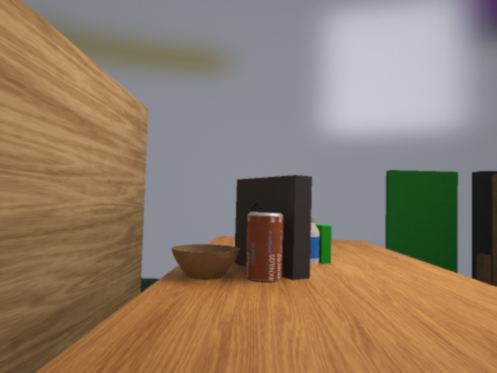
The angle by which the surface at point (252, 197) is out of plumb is 0 degrees.
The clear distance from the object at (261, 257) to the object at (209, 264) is 14mm.
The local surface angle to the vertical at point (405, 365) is 90 degrees.
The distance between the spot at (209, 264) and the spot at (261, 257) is 93mm.
